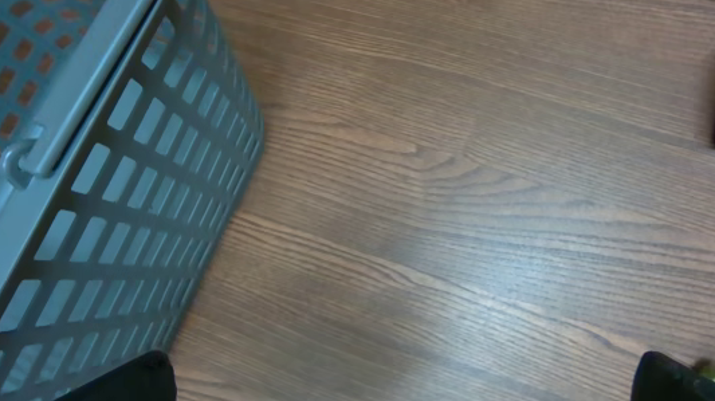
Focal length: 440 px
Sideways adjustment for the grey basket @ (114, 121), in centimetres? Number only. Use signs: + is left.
+14
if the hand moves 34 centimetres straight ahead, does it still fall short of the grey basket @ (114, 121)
no
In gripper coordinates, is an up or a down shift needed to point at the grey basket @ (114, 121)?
up
